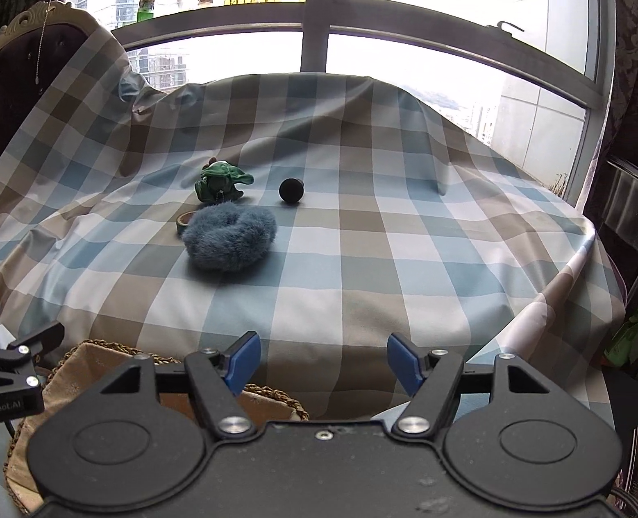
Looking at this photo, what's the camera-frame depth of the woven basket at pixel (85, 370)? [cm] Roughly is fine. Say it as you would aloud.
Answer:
twenty-two centimetres
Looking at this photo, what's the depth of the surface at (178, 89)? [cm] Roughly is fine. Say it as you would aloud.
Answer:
fifty-eight centimetres
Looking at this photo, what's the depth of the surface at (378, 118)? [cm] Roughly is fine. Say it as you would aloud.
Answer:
fifty-nine centimetres
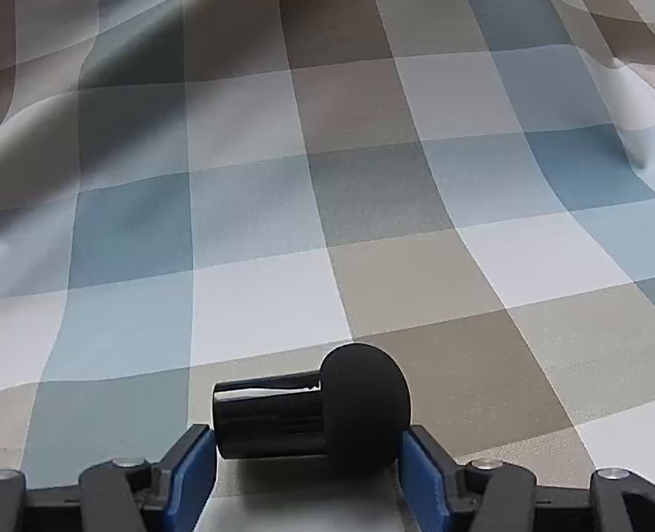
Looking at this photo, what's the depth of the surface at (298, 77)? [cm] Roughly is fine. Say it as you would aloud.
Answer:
thirty-three centimetres
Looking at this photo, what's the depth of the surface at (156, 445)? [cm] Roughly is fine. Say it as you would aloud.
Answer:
eighteen centimetres
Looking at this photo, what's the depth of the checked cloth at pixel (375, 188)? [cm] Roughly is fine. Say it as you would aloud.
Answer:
twenty-nine centimetres
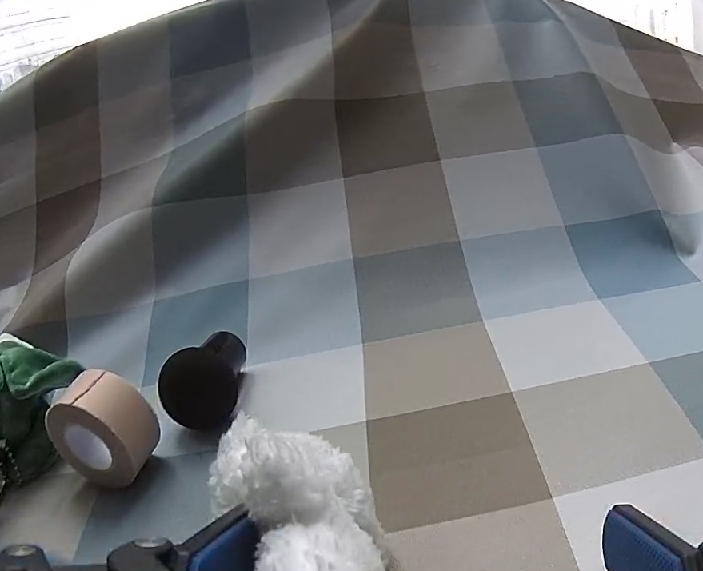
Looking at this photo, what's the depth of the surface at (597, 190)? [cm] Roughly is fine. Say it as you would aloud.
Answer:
thirty-four centimetres
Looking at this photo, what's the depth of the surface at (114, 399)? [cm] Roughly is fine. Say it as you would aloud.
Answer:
twenty-three centimetres
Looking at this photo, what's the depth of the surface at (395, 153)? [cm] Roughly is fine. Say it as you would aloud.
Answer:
thirty-eight centimetres
